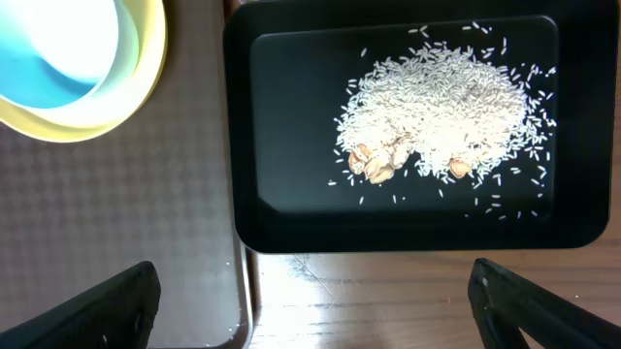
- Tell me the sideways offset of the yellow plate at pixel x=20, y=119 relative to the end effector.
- Close to 25.1 cm left.
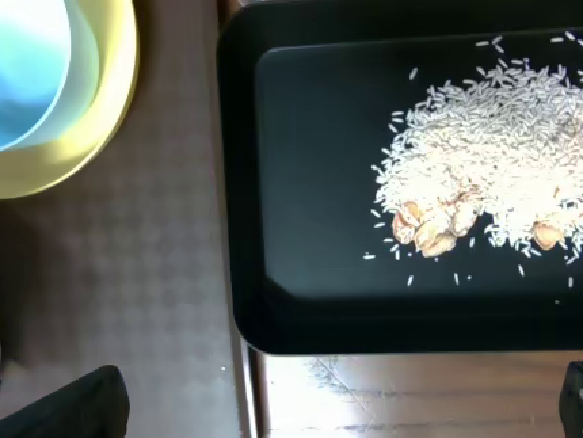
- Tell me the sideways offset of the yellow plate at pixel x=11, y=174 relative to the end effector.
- Close to 20.3 cm left.
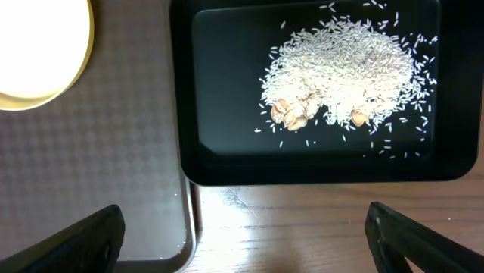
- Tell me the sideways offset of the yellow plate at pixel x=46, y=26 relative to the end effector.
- Close to 21.3 cm left.
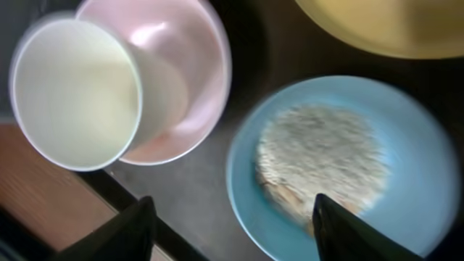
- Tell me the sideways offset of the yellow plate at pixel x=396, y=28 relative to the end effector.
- Close to 11.0 cm right.
